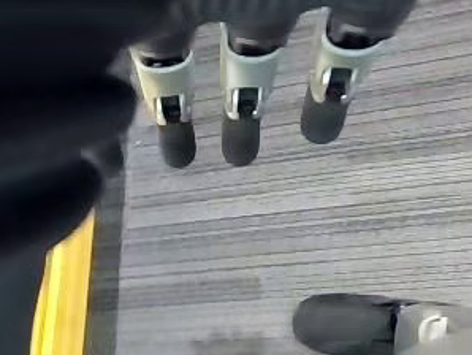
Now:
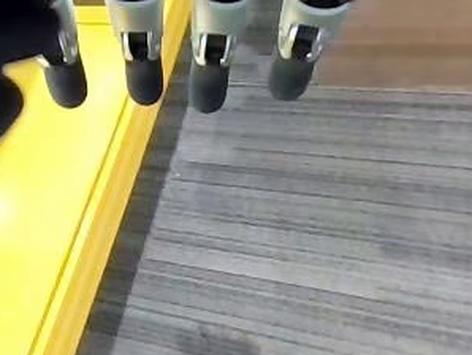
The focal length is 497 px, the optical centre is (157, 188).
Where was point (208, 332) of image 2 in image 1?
[205, 279]
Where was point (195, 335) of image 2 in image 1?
[194, 285]
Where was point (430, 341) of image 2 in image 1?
[410, 227]
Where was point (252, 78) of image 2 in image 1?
hidden
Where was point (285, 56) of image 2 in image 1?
on the gripper
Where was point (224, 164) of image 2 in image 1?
hidden
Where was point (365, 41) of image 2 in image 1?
out of view
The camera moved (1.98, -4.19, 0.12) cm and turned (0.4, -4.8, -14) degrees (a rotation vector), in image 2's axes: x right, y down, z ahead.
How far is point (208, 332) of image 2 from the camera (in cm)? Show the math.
Same point in image 1: (205, 279)
Lens distortion: small
Without the rotation = (205, 279) rotated by (-0.4, 4.8, 14) degrees = (223, 298)
Disparity in y = 298 - 332 = -34 px
Pixels from centre = 298 - 188 = 110 px
Depth = (focal length * move down - pixels from centre * move ahead) / disparity = (497 * (-4.19) - 110 * 0.12) / (-34) = (-2082.43 - 13.2) / (-34) = -2095.63 / (-34) = 61.6 cm
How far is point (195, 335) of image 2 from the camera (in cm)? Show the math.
Same point in image 1: (194, 285)
Lens distortion: small
Without the rotation = (194, 285) rotated by (-0.4, 4.8, 14) degrees = (211, 301)
Disparity in y = 301 - 335 = -34 px
Pixels from centre = 301 - 188 = 113 px
Depth = (focal length * move down - pixels from centre * move ahead) / disparity = (497 * (-4.19) - 113 * 0.12) / (-34) = (-2082.43 - 13.56) / (-34) = -2095.99 / (-34) = 61.6 cm
